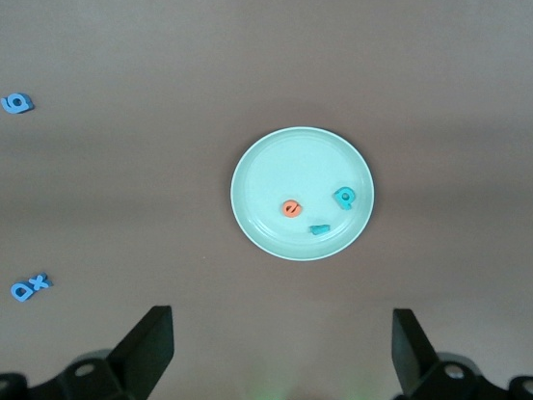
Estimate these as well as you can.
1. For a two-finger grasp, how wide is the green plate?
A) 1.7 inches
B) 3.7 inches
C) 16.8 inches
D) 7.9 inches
D)
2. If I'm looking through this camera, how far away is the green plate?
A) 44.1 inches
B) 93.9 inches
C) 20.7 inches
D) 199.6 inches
C)
